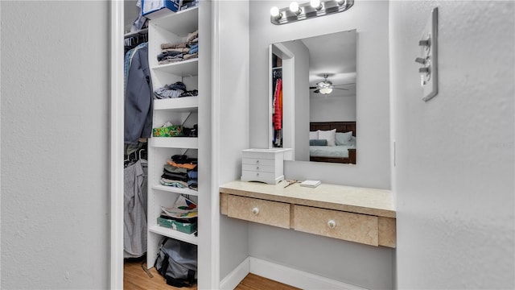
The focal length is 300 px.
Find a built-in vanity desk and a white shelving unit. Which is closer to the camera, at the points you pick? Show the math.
Built-in vanity desk: at (315, 209), depth ≈ 187.8 cm
White shelving unit: at (173, 116), depth ≈ 286.0 cm
Compare the depths: 187.8 < 286.0
Answer: built-in vanity desk
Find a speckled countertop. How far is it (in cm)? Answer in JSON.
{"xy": [319, 196], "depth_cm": 192.6}
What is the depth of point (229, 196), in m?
2.14
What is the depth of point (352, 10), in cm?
219.8
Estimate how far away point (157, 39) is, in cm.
266.7
